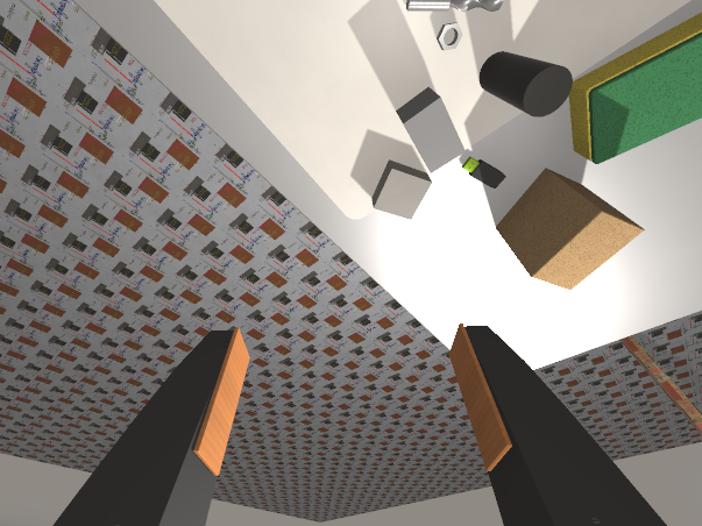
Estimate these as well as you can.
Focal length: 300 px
Prompt: The nut at (455, 40) is how far from the camera, in cm?
Response: 24.6

Prompt: what depth is the block at (431, 129) at
Give it in cm.
Response: 25.4

Prompt: I'm trying to figure out if the cylinder at (526, 83) or the spot at pixel (659, 49) is closer to the camera. Which?
Response: cylinder at (526, 83)

Prompt: The sponge at (646, 91) and the spot at pixel (50, 158): which of them is farther from the lens?
Response: spot at pixel (50, 158)

Prompt: What is the distance between the camera and the spot at pixel (525, 278), in cm?
Response: 42.5

